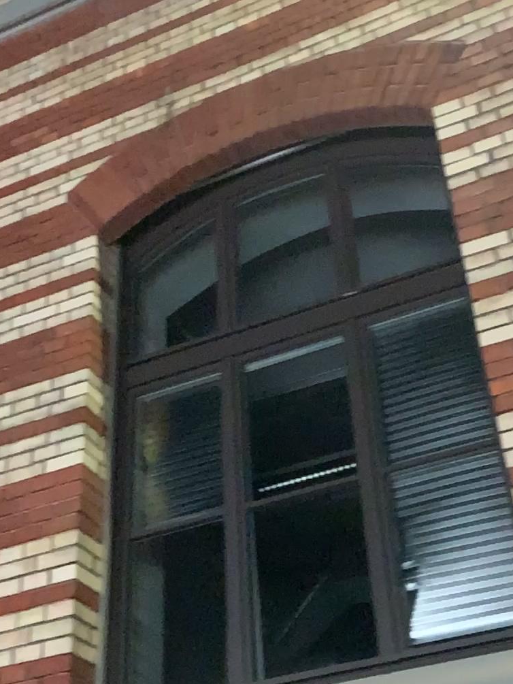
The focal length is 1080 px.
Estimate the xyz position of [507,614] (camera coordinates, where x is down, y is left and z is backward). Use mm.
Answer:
(908, -838, -3594)

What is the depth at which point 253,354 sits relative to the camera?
4.70 metres

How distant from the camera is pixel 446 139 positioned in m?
4.55

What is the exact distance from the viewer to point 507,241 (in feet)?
13.4

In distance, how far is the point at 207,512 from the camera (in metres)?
4.40

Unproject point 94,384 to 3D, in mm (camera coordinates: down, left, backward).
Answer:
(187, 699, -4699)

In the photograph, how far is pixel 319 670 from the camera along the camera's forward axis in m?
3.82

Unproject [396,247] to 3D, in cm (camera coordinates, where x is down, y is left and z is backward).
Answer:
(-41, -60, -467)

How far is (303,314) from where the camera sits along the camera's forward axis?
185 inches

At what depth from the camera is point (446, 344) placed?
4.33 metres

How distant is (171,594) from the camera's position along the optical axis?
14.8 ft

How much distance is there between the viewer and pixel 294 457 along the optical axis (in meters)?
4.33
